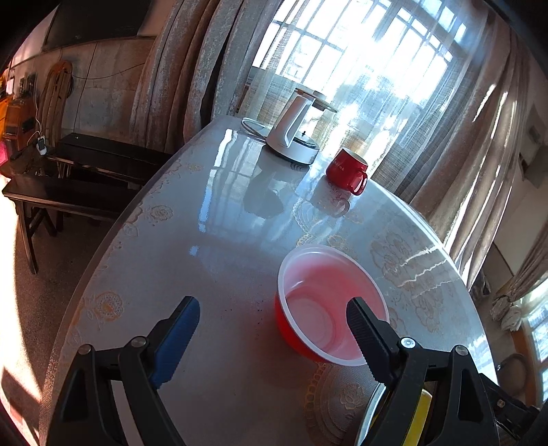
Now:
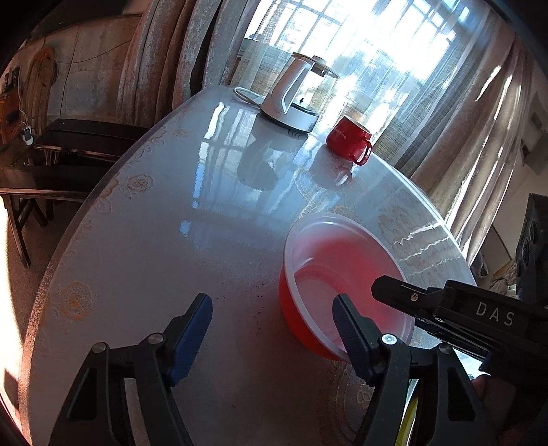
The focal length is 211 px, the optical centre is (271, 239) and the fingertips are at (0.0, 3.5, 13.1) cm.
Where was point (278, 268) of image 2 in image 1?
[275, 288]
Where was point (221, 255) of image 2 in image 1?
[228, 274]
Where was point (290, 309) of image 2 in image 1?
[283, 322]
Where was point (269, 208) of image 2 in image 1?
[272, 235]
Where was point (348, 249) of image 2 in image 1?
[335, 275]
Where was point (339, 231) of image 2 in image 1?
[327, 259]
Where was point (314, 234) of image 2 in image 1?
[305, 262]
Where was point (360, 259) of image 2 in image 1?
[346, 284]
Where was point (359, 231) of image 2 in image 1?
[345, 260]
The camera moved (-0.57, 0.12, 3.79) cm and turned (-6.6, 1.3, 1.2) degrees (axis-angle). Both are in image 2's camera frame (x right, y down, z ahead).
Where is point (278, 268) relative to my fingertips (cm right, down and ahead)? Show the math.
Same point in image 1: (275, 288)
Lens distortion: small
With the camera's turn undone = (275, 288) rotated by (6.6, -1.3, -1.2) degrees = (271, 263)
Disparity in x = 271 − 278 = -7 px, too small to triangulate
Depth by eye ≈ 17.4 cm
Right of the camera = (x − centre x) × depth / focal length = (278 − 271) × 17.4 / 211 = 0.6 cm
Down from the camera = (y − centre y) × depth / focal length = (268 − 239) × 17.4 / 211 = 2.4 cm
From the fingertips = (right, down, depth) − fingertips = (0.6, 2.4, 17.4) − (0.0, 3.5, 13.1) = (0.6, -1.1, 4.3) cm
If I closed now, would that point be between the fingertips? no
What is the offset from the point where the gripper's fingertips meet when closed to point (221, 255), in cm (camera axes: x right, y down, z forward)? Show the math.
Same point in image 1: (228, 274)
Lens distortion: small
With the camera's turn undone = (228, 274) rotated by (6.6, -1.3, -1.2) degrees = (224, 250)
Disparity in y = 250 − 255 = -5 px, too small to triangulate
Depth by eye ≈ 15.8 cm
Right of the camera ≈ -3.9 cm
Down from the camera ≈ 1.2 cm
From the fingertips = (right, down, depth) − fingertips = (-3.9, 1.2, 15.8) − (0.0, 3.5, 13.1) = (-3.9, -2.3, 2.7) cm
If I closed now, would that point be between the fingertips? no
